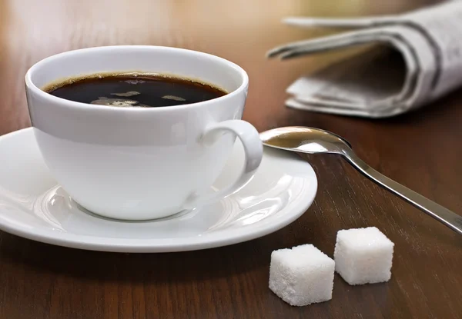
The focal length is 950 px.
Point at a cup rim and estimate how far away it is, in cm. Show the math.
Position in the image: (132, 110)
Edge pixels: (25, 81), (248, 79)
Size in the image = sqrt((248 - 25)^2 + (81 - 79)^2) = 223 px
True size ≈ 8.2 cm
Depth = focal length * true size / size in the image = 950 * 8.2 / 223 = 34.9 cm
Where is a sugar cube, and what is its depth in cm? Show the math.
Position in the image: (301, 275)
Edge pixels: (269, 267), (333, 284)
Size in the image = sqrt((333 - 269)^2 + (284 - 267)^2) = 66 px
True size ≈ 2.2 cm
Depth = focal length * true size / size in the image = 950 * 2.2 / 66 = 31.7 cm
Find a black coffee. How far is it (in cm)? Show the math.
Position in the image: (135, 91)
Edge pixels: (44, 89), (225, 92)
Size in the image = sqrt((225 - 44)^2 + (92 - 89)^2) = 181 px
True size ≈ 7.3 cm
Depth = focal length * true size / size in the image = 950 * 7.3 / 181 = 38.3 cm
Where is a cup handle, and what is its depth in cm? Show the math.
Position in the image: (249, 157)
Edge pixels: (202, 205), (249, 123)
Size in the image = sqrt((249 - 202)^2 + (205 - 123)^2) = 95 px
True size ≈ 3.4 cm
Depth = focal length * true size / size in the image = 950 * 3.4 / 95 = 34.0 cm
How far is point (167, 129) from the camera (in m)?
0.337
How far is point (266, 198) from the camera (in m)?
0.381
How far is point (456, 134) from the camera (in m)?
0.493
